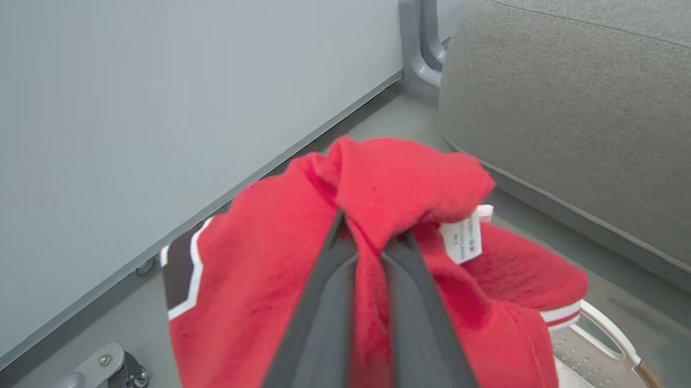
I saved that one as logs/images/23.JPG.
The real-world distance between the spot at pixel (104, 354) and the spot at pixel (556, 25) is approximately 0.681 m.
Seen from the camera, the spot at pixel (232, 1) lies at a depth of 0.425 m.
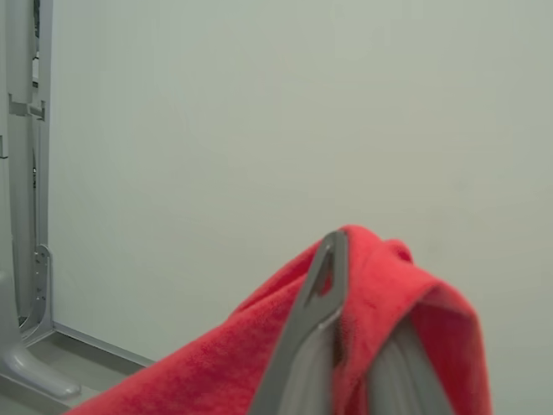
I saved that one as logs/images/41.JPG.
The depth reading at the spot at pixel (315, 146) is 0.591 m.
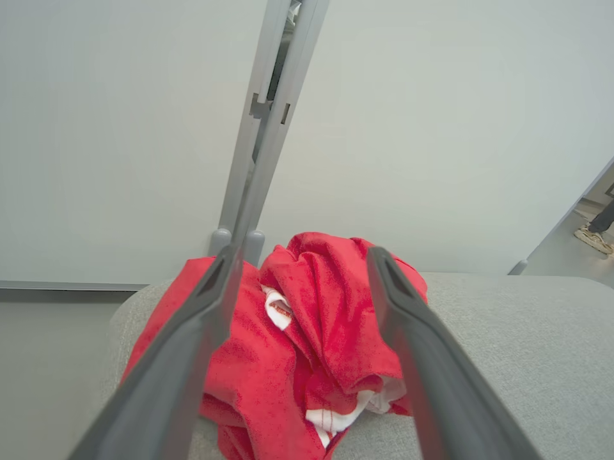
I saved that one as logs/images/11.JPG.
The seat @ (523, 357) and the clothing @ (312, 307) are 0.330 m apart.
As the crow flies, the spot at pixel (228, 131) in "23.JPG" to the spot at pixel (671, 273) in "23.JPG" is 0.638 m.
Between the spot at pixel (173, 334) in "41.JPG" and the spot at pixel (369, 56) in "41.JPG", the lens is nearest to the spot at pixel (369, 56) in "41.JPG".
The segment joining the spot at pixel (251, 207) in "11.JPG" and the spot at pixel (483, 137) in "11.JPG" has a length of 0.526 m.
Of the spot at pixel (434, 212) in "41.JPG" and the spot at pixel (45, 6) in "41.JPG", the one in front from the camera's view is the spot at pixel (434, 212) in "41.JPG".
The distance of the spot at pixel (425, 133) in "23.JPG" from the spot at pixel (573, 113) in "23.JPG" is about 0.375 m.
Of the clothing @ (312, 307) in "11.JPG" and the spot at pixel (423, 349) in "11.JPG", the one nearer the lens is the spot at pixel (423, 349) in "11.JPG".
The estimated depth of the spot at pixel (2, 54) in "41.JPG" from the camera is 0.608 m.
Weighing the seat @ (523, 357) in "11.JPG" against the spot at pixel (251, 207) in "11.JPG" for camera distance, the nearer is the seat @ (523, 357) in "11.JPG".
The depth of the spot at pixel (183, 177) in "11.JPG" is 0.536 m.
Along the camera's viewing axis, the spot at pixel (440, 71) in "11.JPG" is 0.568 m out.
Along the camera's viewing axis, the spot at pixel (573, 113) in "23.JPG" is 0.326 m out.
